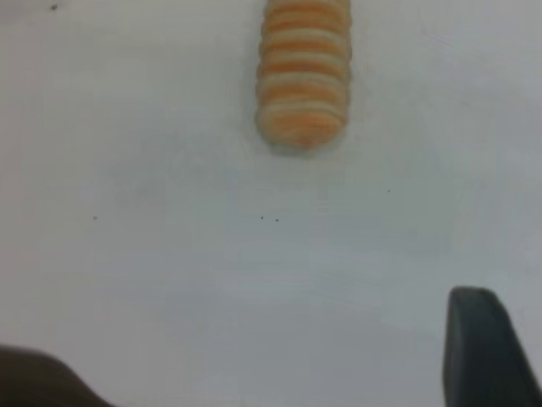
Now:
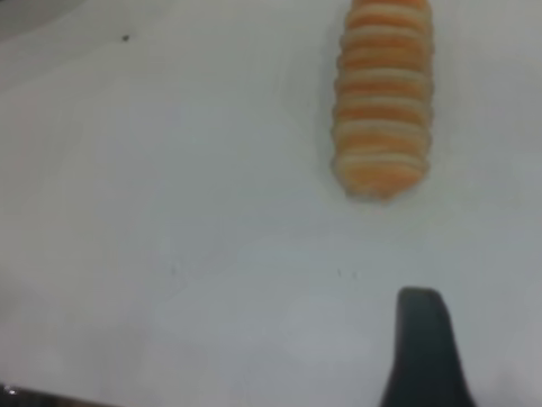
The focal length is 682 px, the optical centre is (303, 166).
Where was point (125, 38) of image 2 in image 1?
[53, 7]
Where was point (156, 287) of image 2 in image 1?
[79, 234]
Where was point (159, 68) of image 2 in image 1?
[87, 34]
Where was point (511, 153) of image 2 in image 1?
[422, 115]
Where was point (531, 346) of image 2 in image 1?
[445, 283]
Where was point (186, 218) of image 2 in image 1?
[111, 170]
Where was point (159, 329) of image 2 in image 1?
[80, 274]
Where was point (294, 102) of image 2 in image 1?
[220, 68]
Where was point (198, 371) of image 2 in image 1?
[120, 313]
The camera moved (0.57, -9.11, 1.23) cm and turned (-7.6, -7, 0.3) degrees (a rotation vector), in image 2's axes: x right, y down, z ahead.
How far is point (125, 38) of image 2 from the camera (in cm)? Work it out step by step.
In image 1: (53, 7)
Lens distortion: small
Without the rotation = (53, 7) rotated by (7.6, 7, -0.3) degrees = (135, -83)
Parallax in y = -83 − 38 = -121 px
Pixels from centre = -83 − 166 = -249 px
Depth = (focal length × move down − pixels from centre × move ahead) / parallax = (682 × (-9.11) − (-249) × 1.23) / (-121) = (-6213.02 − (-306.27)) / (-121) = -5906.75 / (-121) = 48.8 cm
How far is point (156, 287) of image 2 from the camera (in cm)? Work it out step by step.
In image 1: (79, 234)
Lens distortion: small
Without the rotation = (79, 234) rotated by (7.6, 7, -0.3) degrees = (169, 143)
Parallax in y = 143 − 287 = -144 px
Pixels from centre = 143 − 166 = -23 px
Depth = (focal length × move down − pixels from centre × move ahead) / parallax = (682 × (-9.11) − (-23) × 1.23) / (-144) = (-6213.02 − (-28.29)) / (-144) = -6184.73 / (-144) = 42.9 cm
